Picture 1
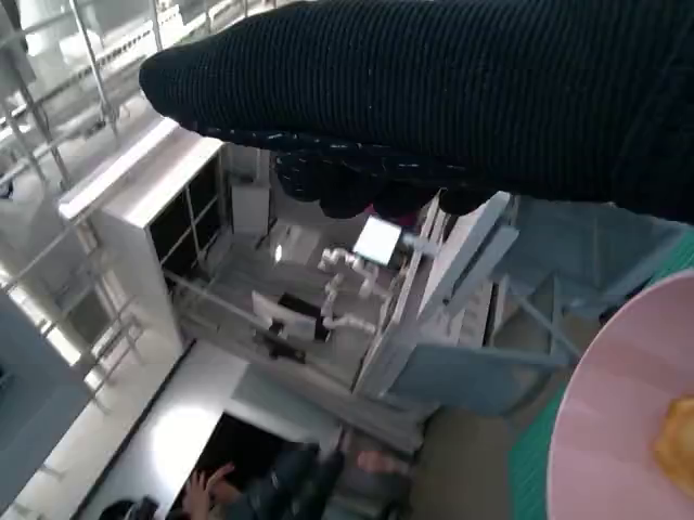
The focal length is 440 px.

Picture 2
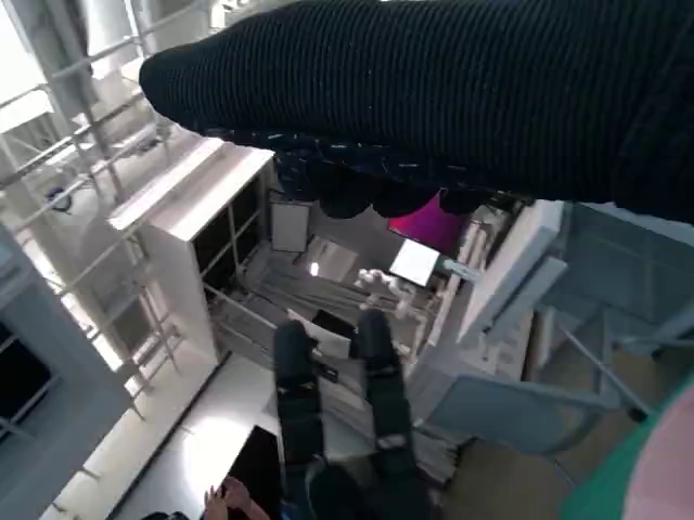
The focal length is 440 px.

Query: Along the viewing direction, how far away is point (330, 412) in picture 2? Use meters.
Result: Approx. 4.201 metres.
